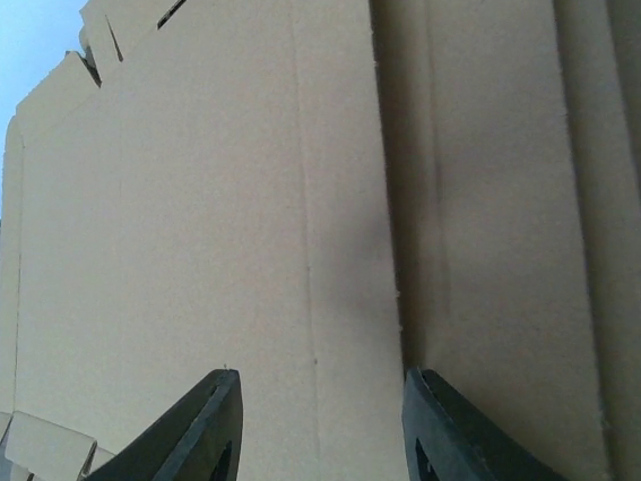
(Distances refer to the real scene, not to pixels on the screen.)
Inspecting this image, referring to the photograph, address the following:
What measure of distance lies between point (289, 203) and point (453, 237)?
60 millimetres

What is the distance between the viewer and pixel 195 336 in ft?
0.596

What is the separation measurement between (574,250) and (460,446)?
0.055 m

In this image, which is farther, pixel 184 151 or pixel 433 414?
pixel 184 151

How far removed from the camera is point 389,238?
0.124 metres

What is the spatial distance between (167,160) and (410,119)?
129mm

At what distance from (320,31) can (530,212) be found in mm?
92

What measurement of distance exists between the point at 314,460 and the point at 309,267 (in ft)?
0.189

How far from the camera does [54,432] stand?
0.267m

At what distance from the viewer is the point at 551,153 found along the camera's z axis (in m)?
0.101

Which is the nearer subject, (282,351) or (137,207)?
(282,351)

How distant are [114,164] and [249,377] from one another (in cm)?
15.7

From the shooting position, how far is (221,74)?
7.23 inches

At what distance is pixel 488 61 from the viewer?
0.111 meters

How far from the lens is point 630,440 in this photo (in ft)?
0.291

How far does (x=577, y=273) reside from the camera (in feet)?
0.316

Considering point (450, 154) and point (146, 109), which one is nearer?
point (450, 154)

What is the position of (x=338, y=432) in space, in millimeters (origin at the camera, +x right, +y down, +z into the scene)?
(5, 55, 126)

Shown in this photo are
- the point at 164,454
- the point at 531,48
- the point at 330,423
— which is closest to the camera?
the point at 164,454

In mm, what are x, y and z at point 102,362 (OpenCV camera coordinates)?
(-118, 66, 236)

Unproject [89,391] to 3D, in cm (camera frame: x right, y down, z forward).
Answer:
(-12.8, 8.4, 24.3)

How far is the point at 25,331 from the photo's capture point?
320 millimetres

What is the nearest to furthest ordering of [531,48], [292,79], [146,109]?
1. [531,48]
2. [292,79]
3. [146,109]
